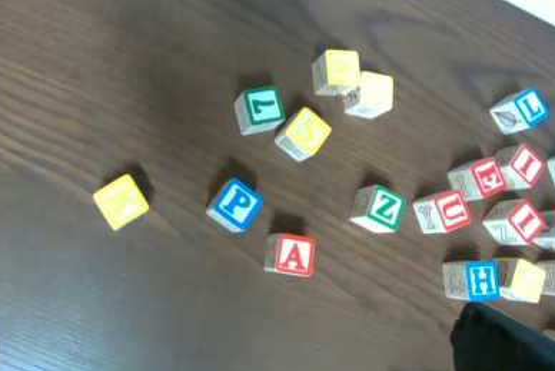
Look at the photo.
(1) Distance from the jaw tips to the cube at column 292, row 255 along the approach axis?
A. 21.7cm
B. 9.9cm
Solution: A
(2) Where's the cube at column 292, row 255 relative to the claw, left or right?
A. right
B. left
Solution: A
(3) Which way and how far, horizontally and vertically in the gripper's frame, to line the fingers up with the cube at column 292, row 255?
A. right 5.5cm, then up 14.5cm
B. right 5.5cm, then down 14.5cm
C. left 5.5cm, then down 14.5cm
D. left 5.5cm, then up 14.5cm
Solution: B
